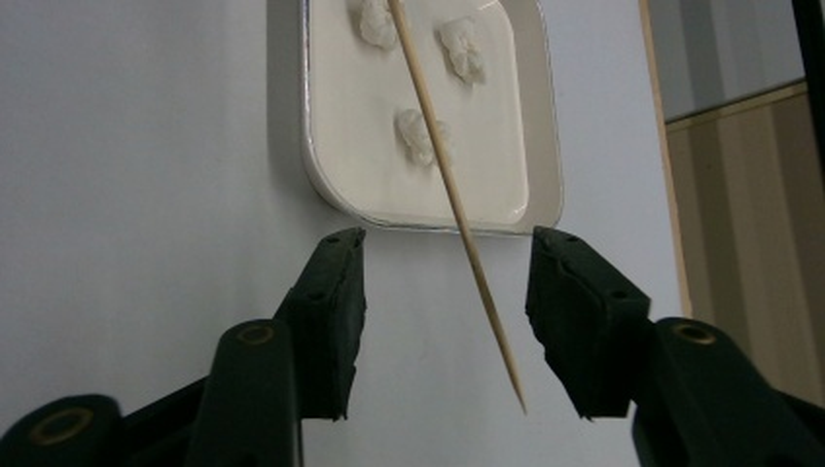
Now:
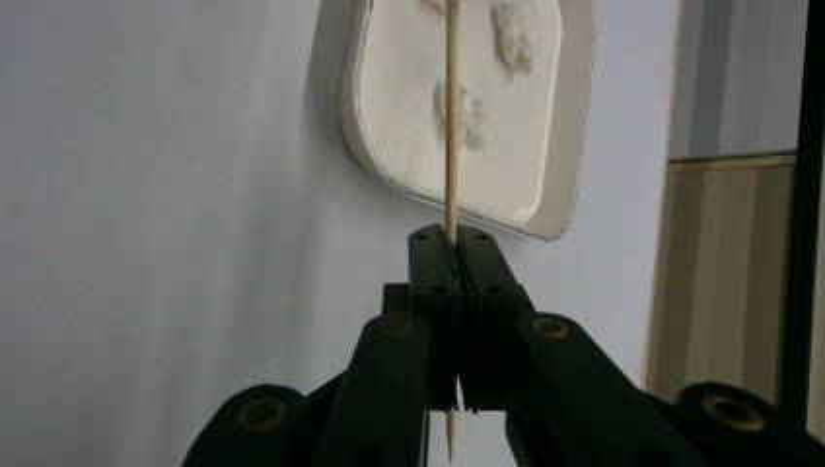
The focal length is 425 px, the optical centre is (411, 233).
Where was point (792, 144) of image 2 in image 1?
[800, 72]
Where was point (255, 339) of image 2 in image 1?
hidden
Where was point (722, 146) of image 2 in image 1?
[728, 91]
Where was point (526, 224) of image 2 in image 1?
[518, 223]
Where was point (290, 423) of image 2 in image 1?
on the gripper
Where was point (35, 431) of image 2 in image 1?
out of view
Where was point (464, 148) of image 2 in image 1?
[436, 167]
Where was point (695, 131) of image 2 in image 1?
[695, 82]
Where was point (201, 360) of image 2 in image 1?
hidden
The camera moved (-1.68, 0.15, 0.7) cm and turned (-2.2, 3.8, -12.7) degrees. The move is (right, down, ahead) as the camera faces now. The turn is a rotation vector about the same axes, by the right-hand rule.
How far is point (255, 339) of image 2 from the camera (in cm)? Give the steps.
In image 1: hidden, so can't triangulate
Estimated depth ≈ 12.1 cm
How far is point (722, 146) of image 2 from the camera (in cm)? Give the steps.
In image 1: (728, 91)
Lens distortion: small
With the camera's turn undone = (728, 91) rotated by (2.2, -3.8, 12.7) degrees = (713, 148)
Parallax in x = 713 − 722 = -9 px, too small to triangulate
Estimated depth ≈ 102.8 cm
